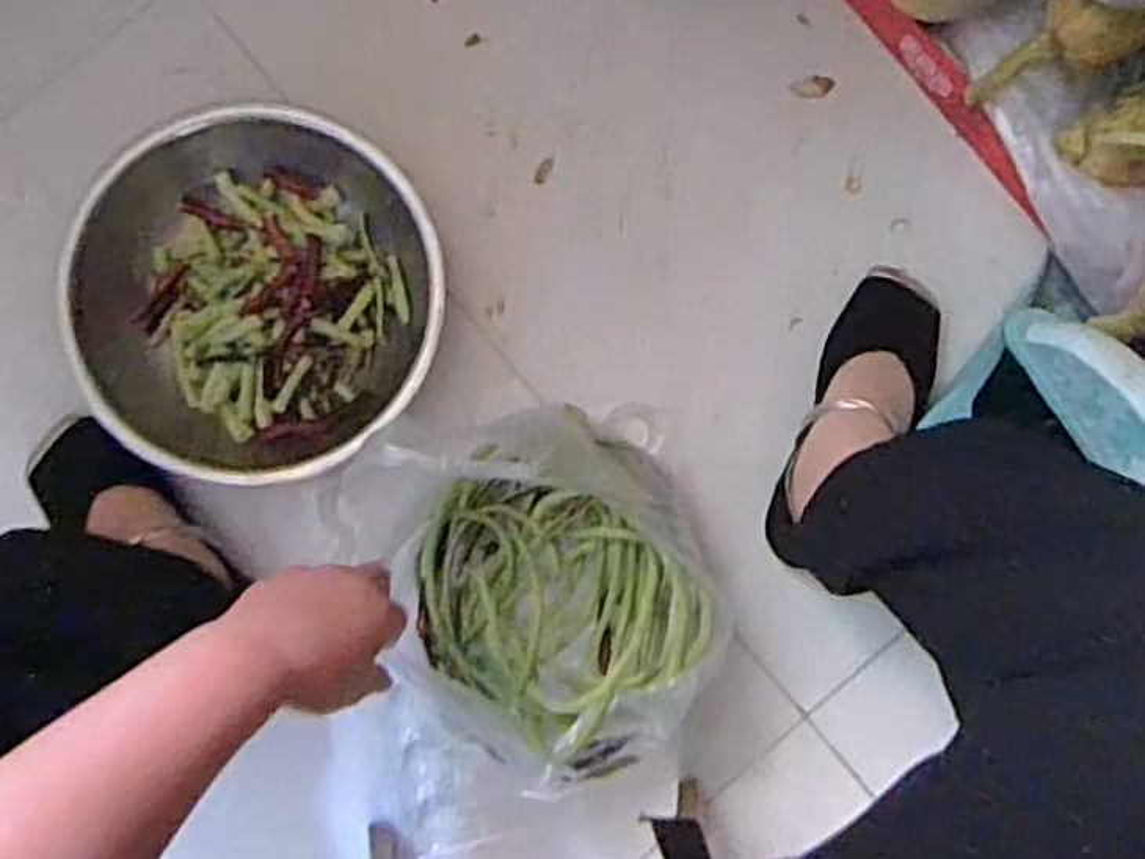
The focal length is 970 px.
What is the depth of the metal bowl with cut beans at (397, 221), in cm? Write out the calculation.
Edges: (58, 294), (446, 294)
Real size ≈ 29.7 cm
Apparent size = 446 - 58 = 388 px
Depth = focal length × real size / apparent size = 970 × 29.7 / 388 = 74.2 cm
